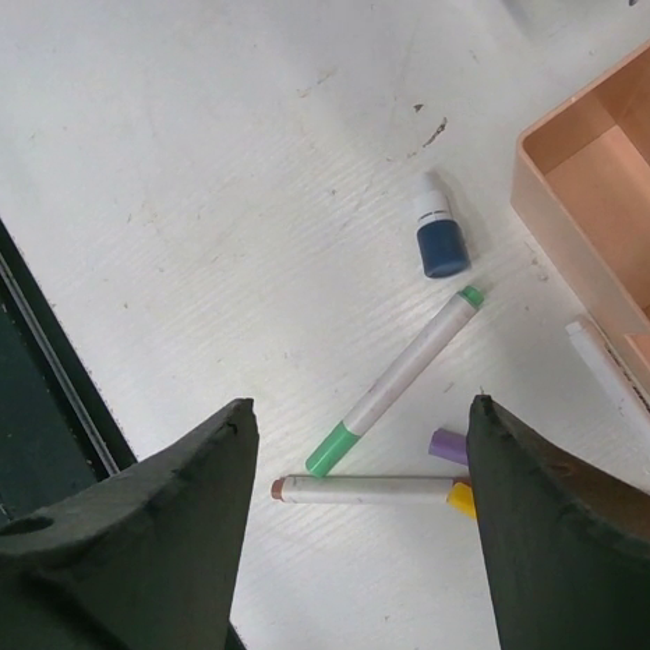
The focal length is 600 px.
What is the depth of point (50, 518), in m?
0.078
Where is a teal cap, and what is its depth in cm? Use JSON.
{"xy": [338, 442], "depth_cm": 30.6}
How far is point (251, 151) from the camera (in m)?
0.322
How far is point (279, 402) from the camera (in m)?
0.319
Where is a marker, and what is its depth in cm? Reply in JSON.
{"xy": [458, 313], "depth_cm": 29.2}
